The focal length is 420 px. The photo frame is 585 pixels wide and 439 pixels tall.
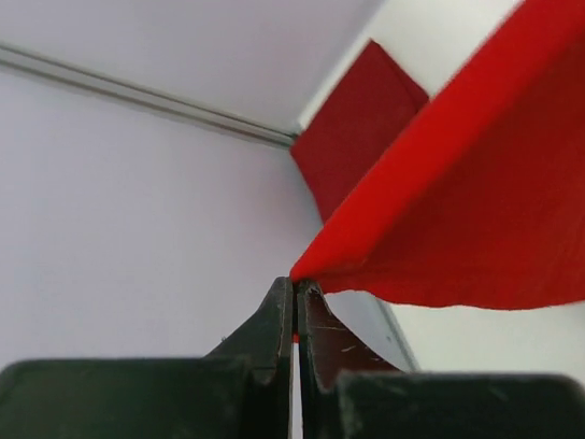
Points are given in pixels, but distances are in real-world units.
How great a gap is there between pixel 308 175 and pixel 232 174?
5.39 inches

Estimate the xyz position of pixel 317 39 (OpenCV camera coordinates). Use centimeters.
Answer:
(4.4, -31.2, 73.7)

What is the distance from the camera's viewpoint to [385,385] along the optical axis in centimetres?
3.2

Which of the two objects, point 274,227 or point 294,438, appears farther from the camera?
point 274,227

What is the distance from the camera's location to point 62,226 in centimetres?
47.0

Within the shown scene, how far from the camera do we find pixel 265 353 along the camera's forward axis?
0.08 metres

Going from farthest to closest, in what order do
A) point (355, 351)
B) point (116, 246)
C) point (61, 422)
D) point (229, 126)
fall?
point (229, 126), point (116, 246), point (355, 351), point (61, 422)

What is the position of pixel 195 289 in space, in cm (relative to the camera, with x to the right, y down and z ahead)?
(-11.9, 8.6, 51.3)

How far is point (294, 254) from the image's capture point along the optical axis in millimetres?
661

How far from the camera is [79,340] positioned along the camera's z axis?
0.40 meters

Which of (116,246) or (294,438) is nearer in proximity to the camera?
(294,438)

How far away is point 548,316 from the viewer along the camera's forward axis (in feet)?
1.46

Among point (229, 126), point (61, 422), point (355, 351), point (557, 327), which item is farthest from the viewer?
point (229, 126)

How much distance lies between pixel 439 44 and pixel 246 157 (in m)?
0.36

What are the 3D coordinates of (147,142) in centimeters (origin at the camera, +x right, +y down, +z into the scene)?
(-22.1, -11.7, 64.6)

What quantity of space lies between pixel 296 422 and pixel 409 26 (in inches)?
26.77

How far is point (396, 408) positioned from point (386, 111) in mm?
622

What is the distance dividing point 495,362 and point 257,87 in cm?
58.4

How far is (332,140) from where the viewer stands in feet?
2.31

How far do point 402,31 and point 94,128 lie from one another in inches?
19.10

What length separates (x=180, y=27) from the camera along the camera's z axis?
2.116ft

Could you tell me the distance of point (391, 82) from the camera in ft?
2.04
